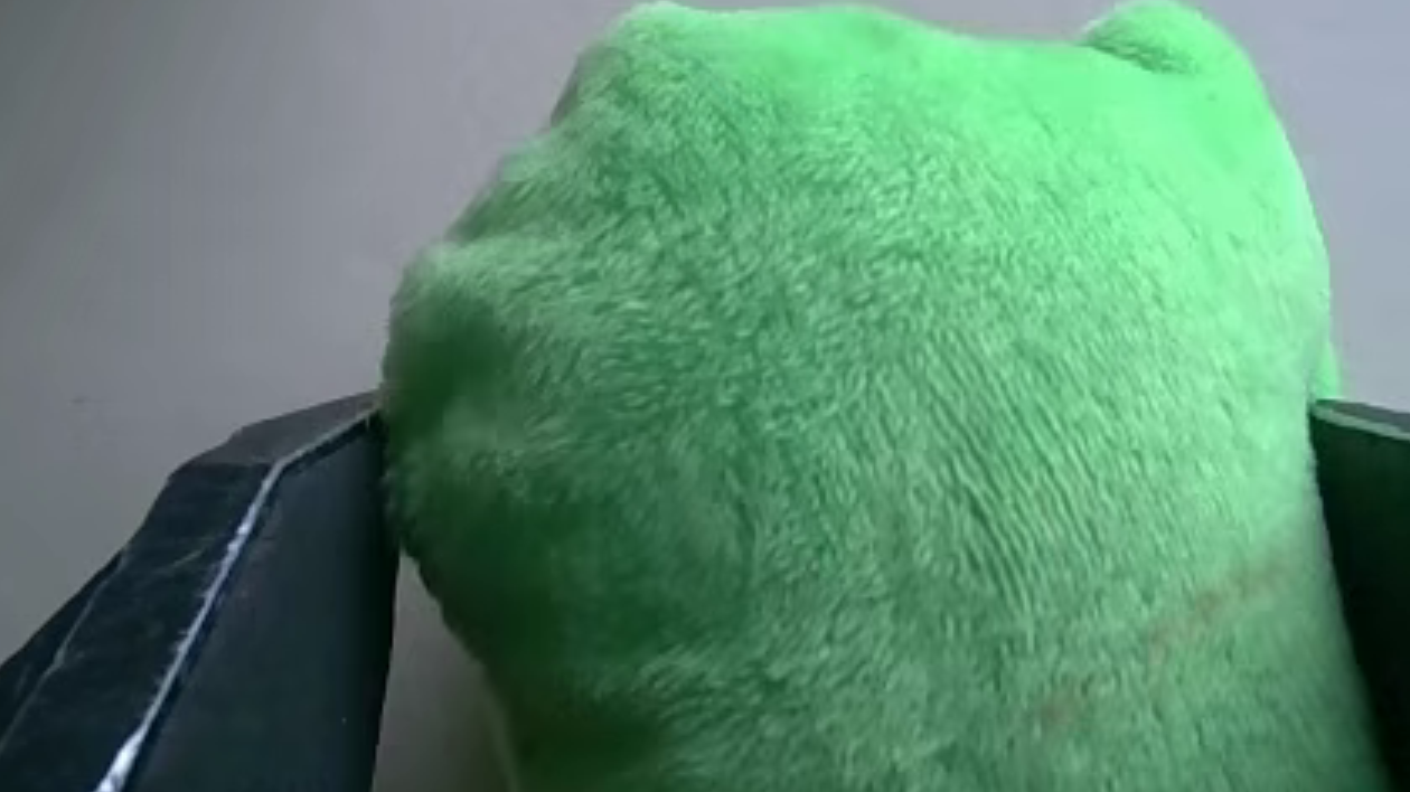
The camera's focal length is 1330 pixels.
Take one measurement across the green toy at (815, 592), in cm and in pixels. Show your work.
Real size ≈ 5.6 cm
Edge pixels: (480, 670), (1314, 477)
Size in the image = √((1314 − 480)² + (670 − 477)²) = 856 px
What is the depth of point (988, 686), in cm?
7.4
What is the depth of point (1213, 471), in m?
0.082
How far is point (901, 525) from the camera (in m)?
0.076
